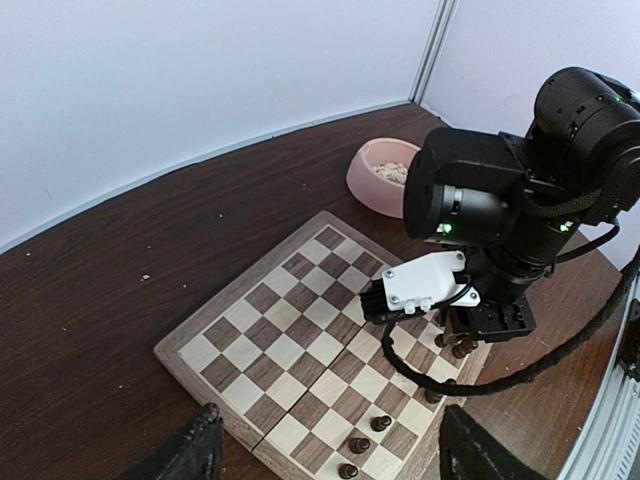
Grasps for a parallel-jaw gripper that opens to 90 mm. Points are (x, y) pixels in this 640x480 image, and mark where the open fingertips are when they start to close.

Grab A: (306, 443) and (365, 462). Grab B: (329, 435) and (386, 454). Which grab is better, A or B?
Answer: B

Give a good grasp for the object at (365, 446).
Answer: [[340, 428], [378, 462]]

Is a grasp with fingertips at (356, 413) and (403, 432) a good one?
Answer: Yes

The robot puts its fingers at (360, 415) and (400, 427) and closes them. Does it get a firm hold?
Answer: Yes

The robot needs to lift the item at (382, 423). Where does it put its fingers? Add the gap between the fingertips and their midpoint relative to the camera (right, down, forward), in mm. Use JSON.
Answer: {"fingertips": [[364, 418], [395, 427]], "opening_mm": 32, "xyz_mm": [48, 166, 292]}

